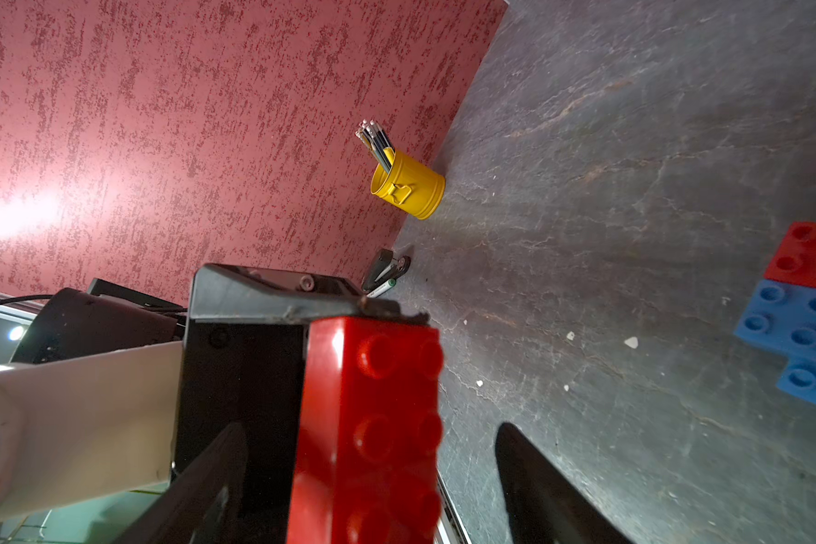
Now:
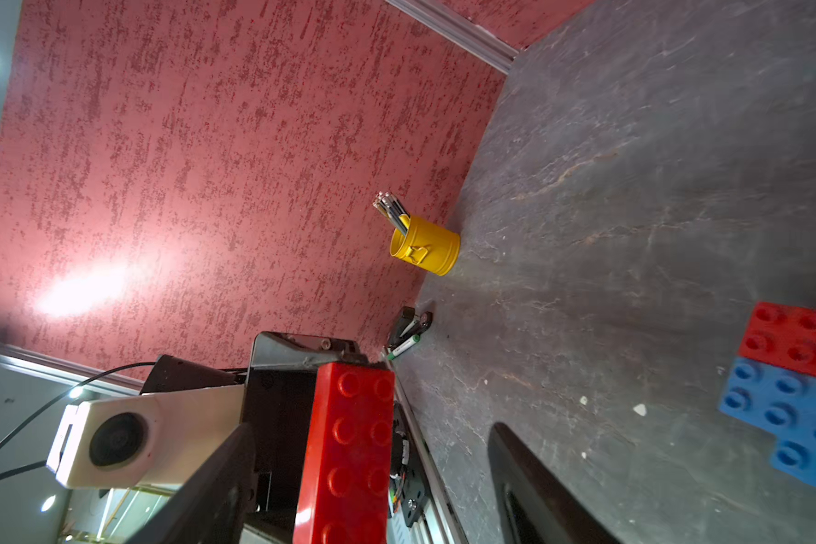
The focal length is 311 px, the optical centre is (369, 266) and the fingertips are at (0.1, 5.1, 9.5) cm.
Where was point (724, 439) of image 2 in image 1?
[720, 367]
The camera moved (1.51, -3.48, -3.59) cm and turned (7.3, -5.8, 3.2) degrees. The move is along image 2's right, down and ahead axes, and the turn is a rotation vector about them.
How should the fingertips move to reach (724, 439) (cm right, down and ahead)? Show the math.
Same point in image 1: (720, 367)
Lens distortion: small
Corrected for the turn = (720, 367) rotated by (-7.3, 5.8, -3.2) degrees = (831, 406)
Parallax in x = 831 - 724 = 107 px
Pixels from centre = 831 - 369 = 462 px
Depth = (focal length * move right - pixels from centre * move ahead) / parallax = (311 * 1.51 - 462 * (-3.59)) / 107 = (469.61 - (-1658.58)) / 107 = 2128.19 / 107 = 19.9 cm
Right of the camera: about 22.8 cm
Down from the camera: about 10.4 cm
Offset = (right, down, depth) - fingertips = (22.8, 10.4, 19.9) - (0.1, 5.1, 9.5) = (22.7, 5.3, 10.4) cm
Is that point where the fingertips would close? no
